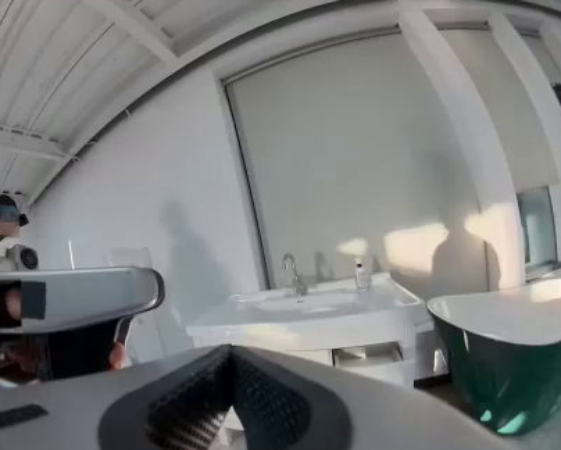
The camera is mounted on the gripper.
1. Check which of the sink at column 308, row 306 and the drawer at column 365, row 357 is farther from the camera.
sink
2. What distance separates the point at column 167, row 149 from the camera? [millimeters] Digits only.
1396
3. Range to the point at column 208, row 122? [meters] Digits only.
1.336
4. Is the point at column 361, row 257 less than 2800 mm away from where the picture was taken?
Yes.
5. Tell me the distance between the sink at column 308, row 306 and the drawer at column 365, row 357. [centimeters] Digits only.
37.1
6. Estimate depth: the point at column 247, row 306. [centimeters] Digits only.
109.1
